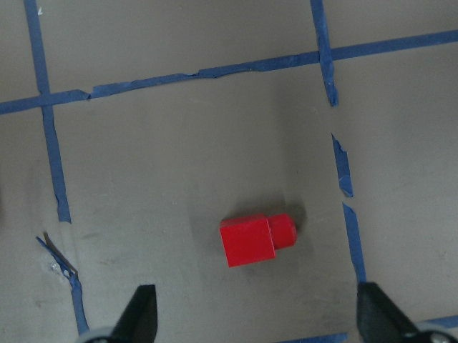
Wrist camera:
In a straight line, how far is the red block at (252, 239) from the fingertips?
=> ~8.5 centimetres.
